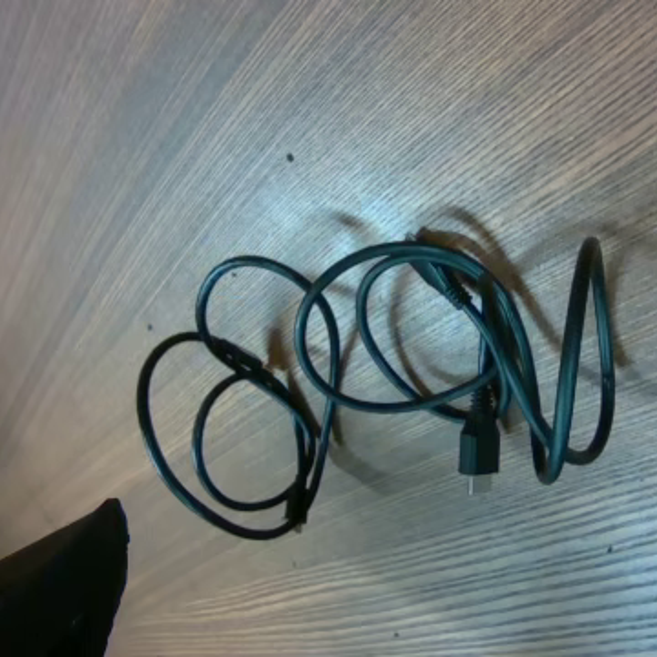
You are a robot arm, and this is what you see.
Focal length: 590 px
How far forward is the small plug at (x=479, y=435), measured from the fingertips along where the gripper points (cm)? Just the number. 17.0
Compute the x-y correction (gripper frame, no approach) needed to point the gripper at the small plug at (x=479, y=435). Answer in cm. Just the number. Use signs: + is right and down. (+3.1, +9.7)
